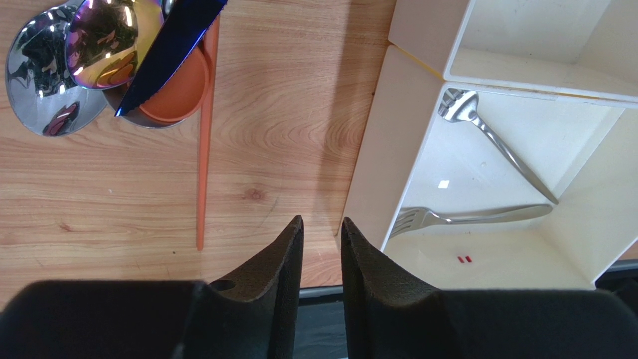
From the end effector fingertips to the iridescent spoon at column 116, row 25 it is 13 centimeters.
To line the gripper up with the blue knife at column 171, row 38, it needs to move 7 centimeters to the left.
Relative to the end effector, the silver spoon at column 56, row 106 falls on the left.
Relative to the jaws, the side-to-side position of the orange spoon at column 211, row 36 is 6 centimeters to the left.
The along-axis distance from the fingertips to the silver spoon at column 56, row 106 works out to 4 centimeters.
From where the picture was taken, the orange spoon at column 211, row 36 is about 17 centimeters away.
